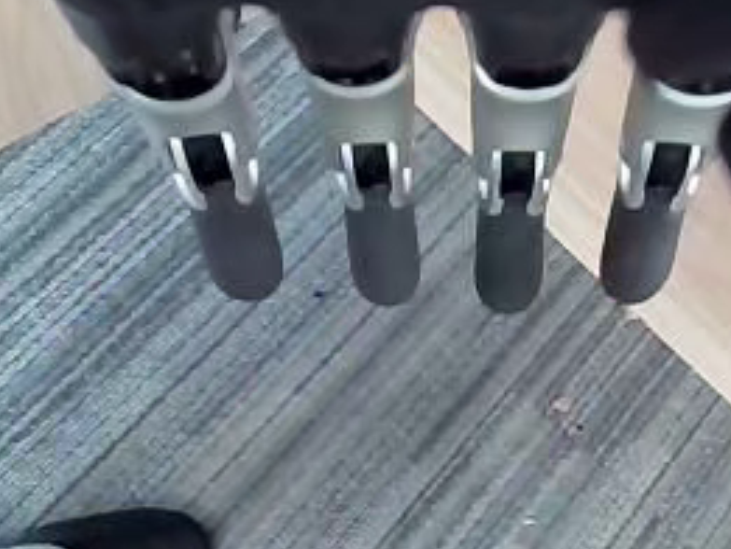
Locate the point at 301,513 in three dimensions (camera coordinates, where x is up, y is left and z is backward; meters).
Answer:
(-0.166, 0.046, -0.583)

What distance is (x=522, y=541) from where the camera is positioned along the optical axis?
0.599 metres

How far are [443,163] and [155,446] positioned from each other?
0.305 m

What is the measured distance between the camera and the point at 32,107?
0.568 m

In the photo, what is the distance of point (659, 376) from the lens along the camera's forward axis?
0.661 metres

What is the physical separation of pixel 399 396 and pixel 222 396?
12.4 cm

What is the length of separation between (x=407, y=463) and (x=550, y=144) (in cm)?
48.8

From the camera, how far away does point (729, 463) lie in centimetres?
64.5

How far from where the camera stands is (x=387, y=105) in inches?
5.54

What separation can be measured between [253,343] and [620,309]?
0.291m

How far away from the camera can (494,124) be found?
142 millimetres

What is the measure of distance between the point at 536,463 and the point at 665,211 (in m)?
0.515

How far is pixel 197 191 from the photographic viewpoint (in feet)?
0.490

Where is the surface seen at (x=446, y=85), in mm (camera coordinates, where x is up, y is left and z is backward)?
(137, -63, -668)

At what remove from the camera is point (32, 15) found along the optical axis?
50.1 cm

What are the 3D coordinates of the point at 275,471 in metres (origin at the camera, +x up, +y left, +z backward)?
(-0.138, 0.063, -0.591)

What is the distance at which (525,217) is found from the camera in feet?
0.519

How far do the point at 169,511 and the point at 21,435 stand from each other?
10.4cm
